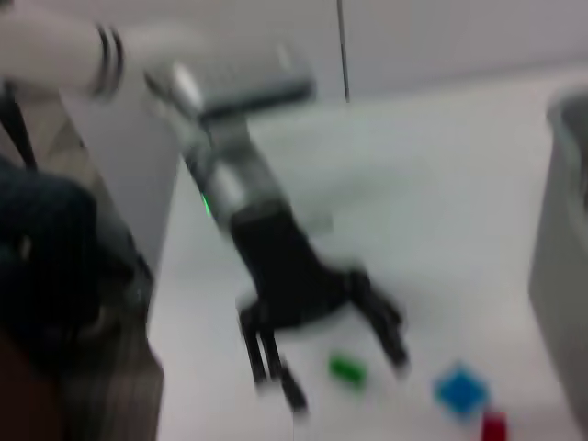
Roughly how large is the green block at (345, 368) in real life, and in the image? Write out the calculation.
True size ≈ 3.2 cm
Edges: (329, 361), (365, 377)
Size in the image = √((365 − 329)² + (377 − 361)²) = 39 px
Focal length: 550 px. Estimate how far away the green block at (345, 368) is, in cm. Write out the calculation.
Depth = focal length × true size ÷ size in the image = 550 × 3.2 ÷ 39 = 45.1 cm
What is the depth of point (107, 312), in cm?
152.9
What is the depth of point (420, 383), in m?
0.44
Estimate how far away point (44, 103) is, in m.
2.52
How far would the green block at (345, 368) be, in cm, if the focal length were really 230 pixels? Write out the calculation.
Depth = focal length × true size ÷ size in the image = 230 × 3.2 ÷ 39 = 18.9 cm
